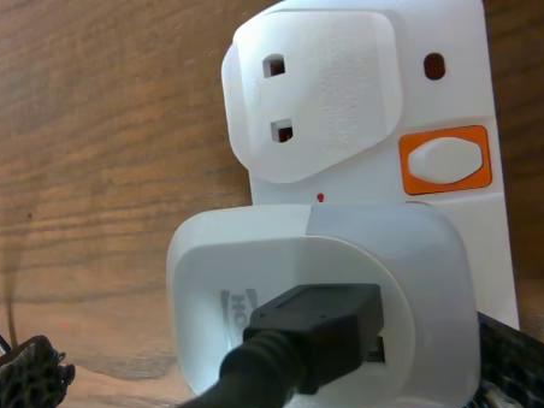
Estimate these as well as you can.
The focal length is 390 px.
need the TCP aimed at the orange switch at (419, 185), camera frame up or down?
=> Up.
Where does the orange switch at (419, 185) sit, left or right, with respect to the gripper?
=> Right.
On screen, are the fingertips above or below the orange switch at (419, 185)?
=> Below.
